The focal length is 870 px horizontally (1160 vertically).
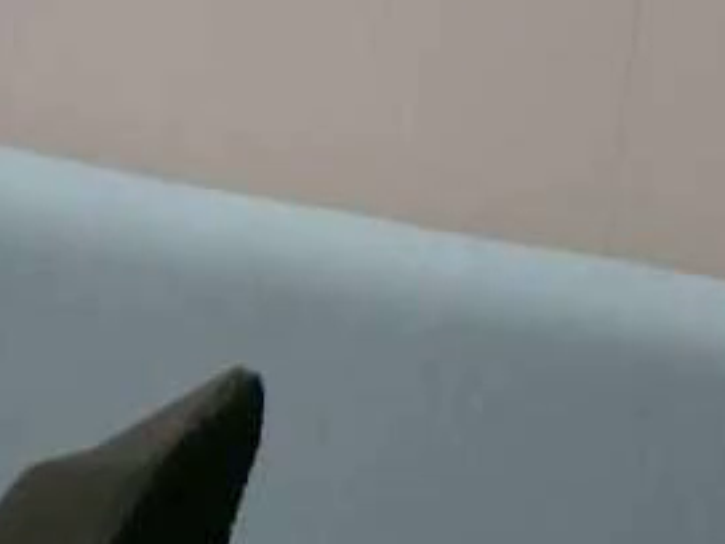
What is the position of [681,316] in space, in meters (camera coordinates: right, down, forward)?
(0.138, 0.013, 0.361)

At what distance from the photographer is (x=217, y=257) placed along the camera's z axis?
1.372 ft

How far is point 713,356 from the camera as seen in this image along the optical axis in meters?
0.355

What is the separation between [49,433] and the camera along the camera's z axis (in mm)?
438

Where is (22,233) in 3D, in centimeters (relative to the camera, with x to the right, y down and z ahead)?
(-15.2, -1.1, 43.9)

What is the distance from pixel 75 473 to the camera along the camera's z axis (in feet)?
0.333

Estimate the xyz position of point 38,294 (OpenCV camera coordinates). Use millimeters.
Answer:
(-145, 10, 436)

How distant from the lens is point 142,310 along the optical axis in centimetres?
42.4

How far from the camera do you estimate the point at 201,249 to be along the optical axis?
42.1cm

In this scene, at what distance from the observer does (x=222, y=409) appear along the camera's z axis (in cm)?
11.7

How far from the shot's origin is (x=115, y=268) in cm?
42.8

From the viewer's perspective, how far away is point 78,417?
43.4cm
